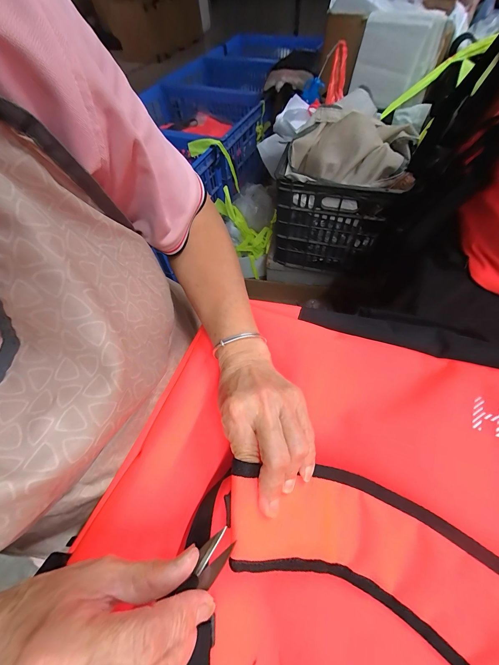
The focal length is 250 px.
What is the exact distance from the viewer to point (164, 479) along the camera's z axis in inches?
9.43

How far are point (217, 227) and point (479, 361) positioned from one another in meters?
0.319

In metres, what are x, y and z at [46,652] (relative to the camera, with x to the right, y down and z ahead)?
(-0.091, 0.143, 0.112)

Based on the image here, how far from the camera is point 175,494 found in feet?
0.765

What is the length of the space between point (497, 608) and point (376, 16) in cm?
117.1

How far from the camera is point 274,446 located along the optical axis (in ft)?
0.594

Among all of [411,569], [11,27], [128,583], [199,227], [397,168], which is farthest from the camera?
[397,168]

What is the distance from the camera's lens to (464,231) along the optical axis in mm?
369

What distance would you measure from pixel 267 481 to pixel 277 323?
0.178 metres

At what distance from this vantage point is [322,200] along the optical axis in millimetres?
619

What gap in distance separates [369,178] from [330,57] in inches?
14.64

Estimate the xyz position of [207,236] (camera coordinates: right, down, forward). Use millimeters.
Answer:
(-48, -112, 292)

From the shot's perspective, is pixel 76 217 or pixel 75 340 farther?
pixel 76 217

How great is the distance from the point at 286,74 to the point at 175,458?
1.702 m

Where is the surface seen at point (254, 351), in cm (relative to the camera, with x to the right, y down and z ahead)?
(0.5, 1.9, 25.8)

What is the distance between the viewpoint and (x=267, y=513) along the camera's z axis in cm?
19.1

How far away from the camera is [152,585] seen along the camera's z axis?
15.4cm

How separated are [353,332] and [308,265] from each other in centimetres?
55.9

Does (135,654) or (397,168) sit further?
(397,168)

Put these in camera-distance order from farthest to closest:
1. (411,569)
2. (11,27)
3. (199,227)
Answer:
1. (199,227)
2. (411,569)
3. (11,27)

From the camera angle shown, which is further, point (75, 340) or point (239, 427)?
point (239, 427)

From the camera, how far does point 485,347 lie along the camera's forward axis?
25.7 centimetres

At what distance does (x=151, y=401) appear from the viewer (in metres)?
0.272
